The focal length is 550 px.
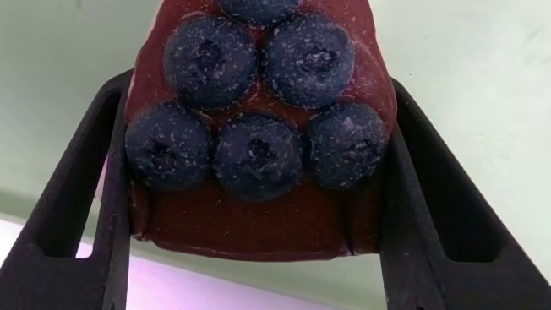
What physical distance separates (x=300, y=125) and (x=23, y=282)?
5.5 cm

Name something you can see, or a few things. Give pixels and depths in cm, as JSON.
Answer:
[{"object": "tray", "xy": [498, 59], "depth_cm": 21.7}, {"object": "cake", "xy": [257, 93], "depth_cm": 10.2}]

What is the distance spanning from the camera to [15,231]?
0.707 ft

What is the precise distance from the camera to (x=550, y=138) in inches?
8.88

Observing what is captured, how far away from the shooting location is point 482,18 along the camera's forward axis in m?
0.214

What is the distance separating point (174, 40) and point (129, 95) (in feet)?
0.054

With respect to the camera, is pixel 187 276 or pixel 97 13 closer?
pixel 97 13

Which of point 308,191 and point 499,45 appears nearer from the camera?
point 308,191

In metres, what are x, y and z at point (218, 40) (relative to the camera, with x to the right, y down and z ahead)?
(-0.010, -0.020, 0.094)

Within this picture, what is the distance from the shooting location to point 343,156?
10.2 centimetres

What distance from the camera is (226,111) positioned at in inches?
4.01

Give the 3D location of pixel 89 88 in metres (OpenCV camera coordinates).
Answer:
(-0.073, -0.026, 0.205)

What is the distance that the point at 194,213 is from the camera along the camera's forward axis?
0.109m

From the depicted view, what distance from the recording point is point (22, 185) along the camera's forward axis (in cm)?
21.0

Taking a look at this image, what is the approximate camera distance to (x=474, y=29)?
0.214 m

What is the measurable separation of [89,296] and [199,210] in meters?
0.036

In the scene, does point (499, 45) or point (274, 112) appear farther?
point (499, 45)

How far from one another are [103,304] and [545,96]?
19.7cm
